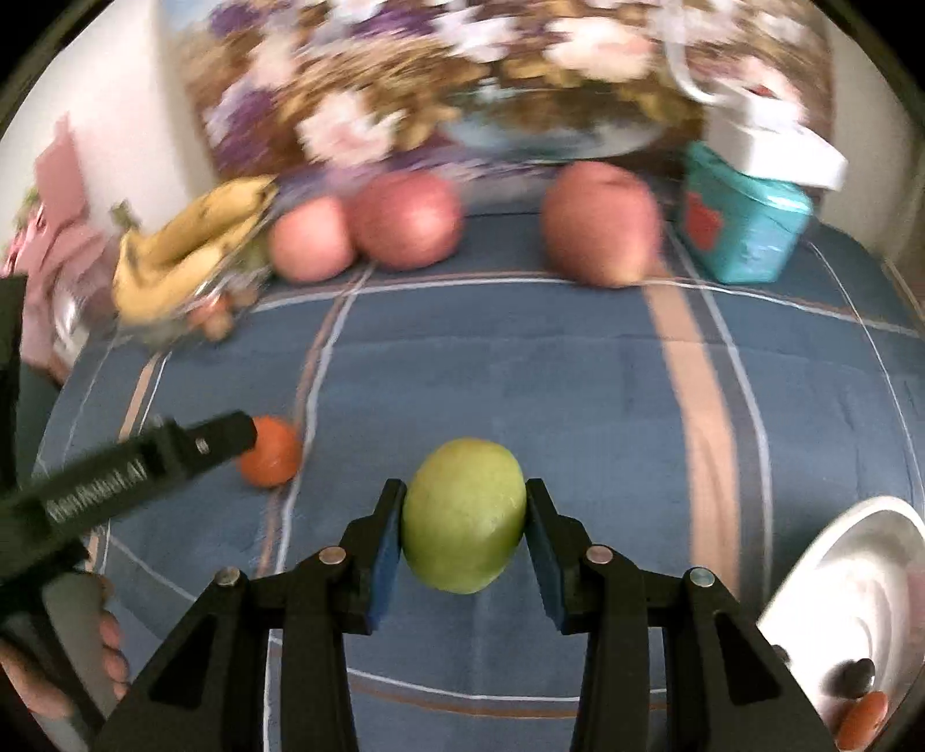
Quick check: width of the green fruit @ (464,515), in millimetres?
I'd estimate 37 millimetres.
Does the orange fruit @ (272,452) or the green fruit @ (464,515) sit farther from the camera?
The orange fruit.
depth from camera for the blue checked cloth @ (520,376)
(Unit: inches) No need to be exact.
About 7 inches.
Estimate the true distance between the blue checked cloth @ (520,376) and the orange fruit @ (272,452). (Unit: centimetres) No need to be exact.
That's roughly 13 centimetres.
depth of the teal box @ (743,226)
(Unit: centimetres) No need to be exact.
The depth is 15 centimetres.
